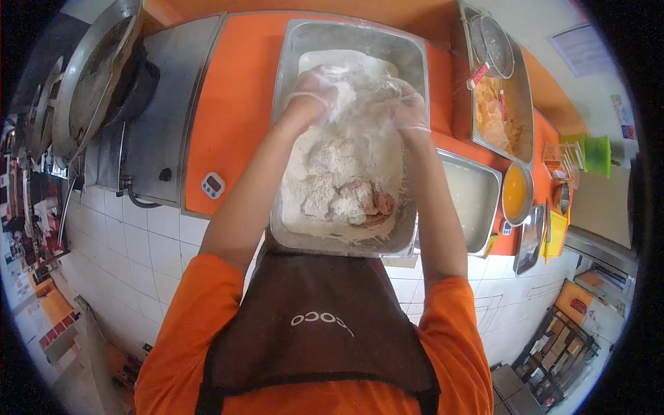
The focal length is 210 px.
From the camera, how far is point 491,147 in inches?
16.17

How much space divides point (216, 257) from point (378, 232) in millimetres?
392

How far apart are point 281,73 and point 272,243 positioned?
351mm

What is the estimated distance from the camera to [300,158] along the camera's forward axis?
509 millimetres

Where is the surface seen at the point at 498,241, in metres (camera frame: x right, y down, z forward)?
(0.698, 0.136, 0.607)

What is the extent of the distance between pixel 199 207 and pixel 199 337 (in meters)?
0.442

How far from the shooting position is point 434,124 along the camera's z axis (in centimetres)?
56.3

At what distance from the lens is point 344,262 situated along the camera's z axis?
16.26 inches

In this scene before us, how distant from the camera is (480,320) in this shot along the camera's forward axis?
1.891 meters

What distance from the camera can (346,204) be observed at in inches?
19.13

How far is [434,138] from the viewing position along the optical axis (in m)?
0.575

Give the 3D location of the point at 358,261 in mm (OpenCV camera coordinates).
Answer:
(79, 113, 424)

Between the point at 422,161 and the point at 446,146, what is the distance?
1.138 ft

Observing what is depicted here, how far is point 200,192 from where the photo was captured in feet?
1.746

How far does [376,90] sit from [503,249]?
2.659 feet

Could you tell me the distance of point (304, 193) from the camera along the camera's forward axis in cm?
48.7

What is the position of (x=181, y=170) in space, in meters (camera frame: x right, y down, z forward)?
(-0.406, -0.104, 0.521)
